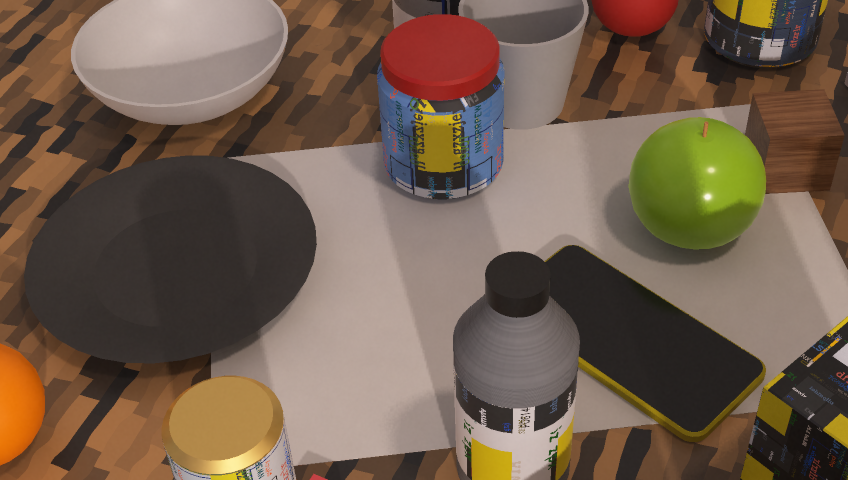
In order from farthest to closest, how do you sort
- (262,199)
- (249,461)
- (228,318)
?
(262,199) > (228,318) > (249,461)

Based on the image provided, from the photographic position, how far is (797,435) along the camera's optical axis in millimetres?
554

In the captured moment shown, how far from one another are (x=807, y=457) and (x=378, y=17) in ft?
1.780

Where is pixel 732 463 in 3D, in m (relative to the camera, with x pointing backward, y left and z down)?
(-0.667, -0.167, 0.121)

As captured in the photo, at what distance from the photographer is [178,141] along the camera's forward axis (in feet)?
2.873

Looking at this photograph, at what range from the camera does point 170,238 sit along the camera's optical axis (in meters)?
0.800

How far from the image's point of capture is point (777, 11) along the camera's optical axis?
0.869 meters

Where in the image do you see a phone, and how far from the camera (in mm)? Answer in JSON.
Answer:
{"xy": [651, 347], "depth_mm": 715}

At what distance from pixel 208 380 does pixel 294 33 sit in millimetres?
472

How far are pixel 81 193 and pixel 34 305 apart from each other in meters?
0.100

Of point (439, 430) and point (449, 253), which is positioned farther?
point (449, 253)

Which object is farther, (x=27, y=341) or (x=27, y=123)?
(x=27, y=123)

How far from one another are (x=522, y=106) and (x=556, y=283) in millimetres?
154

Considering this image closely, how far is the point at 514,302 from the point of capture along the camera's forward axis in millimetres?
558

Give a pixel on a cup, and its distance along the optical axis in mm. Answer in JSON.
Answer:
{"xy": [533, 64], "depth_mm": 818}

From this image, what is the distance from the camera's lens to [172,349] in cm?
71.9

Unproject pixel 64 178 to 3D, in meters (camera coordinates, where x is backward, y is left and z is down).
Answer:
(-0.852, 0.248, -0.042)

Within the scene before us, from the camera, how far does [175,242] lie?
79.7 cm

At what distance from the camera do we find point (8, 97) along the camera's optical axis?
3.016 feet
